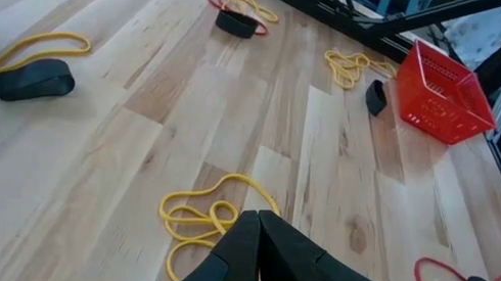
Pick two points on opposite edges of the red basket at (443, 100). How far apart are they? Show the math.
True span ≈ 15.4 cm
Edge pixels: (398, 71), (491, 128)
Apparent span = sqrt((491 - 398)^2 + (128 - 71)^2) = 109 px
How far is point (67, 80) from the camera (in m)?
0.26
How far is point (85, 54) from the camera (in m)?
0.31
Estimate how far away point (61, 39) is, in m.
0.31
